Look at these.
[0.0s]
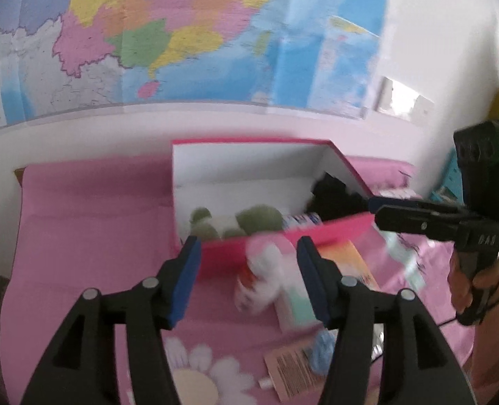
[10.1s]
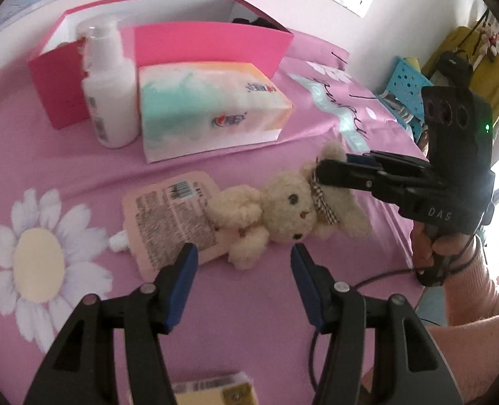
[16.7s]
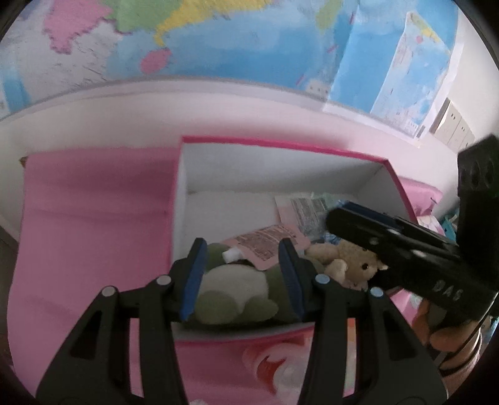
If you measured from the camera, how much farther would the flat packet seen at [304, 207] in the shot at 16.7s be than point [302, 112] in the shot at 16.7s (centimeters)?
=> I'd say 4.0 cm.
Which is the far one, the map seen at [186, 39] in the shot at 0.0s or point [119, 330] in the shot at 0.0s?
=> The map seen at [186, 39] in the shot at 0.0s, I'd say.
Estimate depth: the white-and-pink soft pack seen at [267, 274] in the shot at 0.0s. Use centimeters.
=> Estimated at 17.3 cm.
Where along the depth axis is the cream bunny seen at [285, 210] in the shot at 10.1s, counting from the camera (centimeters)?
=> Estimated at 13.1 cm.
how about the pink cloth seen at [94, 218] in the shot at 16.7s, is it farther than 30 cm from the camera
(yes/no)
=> no
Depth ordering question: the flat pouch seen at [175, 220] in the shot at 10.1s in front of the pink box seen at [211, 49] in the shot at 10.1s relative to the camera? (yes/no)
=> yes
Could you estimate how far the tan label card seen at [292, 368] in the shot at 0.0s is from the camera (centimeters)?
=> The depth is 18.5 cm.
